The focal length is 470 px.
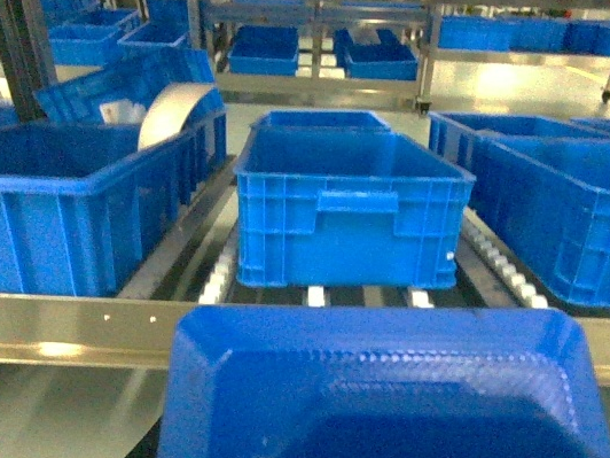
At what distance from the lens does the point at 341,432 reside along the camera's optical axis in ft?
0.211

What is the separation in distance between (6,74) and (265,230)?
0.942m

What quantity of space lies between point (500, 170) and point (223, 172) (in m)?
0.667

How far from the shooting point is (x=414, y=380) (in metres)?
0.073

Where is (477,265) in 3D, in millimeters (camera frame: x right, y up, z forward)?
(260, -56, 694)

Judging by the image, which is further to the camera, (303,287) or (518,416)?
(303,287)

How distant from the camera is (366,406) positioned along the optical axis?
0.221 feet

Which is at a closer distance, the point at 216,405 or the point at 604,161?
the point at 216,405

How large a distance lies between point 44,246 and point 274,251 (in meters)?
0.279

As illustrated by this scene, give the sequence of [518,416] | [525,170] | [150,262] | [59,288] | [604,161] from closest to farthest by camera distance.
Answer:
[518,416] < [59,288] < [150,262] < [525,170] < [604,161]

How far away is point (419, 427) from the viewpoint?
0.066m

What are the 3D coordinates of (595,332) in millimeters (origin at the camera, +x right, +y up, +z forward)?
(354, -126, 554)

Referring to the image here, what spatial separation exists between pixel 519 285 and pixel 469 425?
0.702m

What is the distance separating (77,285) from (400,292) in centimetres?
45.0

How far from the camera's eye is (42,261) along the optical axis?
1.827 feet

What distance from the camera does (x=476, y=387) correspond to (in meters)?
0.072

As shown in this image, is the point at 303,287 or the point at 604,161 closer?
the point at 303,287

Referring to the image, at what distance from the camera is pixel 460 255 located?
0.727m

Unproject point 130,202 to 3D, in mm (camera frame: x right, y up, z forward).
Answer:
(-244, 36, 652)

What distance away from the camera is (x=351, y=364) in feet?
0.250

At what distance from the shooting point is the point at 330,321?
8.7cm

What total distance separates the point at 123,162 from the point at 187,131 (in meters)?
0.324

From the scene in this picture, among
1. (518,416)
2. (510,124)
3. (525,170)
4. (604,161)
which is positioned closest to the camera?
(518,416)
